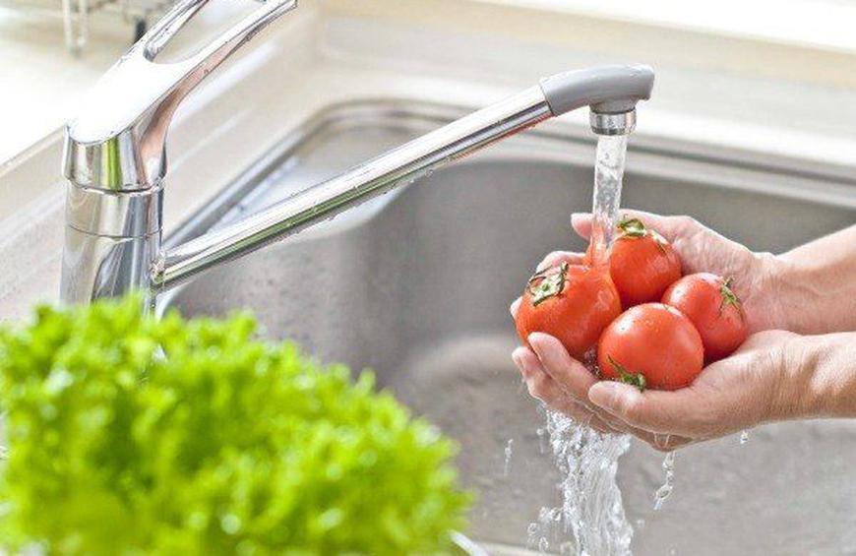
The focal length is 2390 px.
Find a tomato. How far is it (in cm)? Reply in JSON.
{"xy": [651, 348], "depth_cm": 117.1}
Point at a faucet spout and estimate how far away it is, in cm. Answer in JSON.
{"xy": [417, 163], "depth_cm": 109.3}
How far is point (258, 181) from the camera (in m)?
1.442
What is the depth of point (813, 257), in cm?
134.0
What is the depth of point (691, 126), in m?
1.525
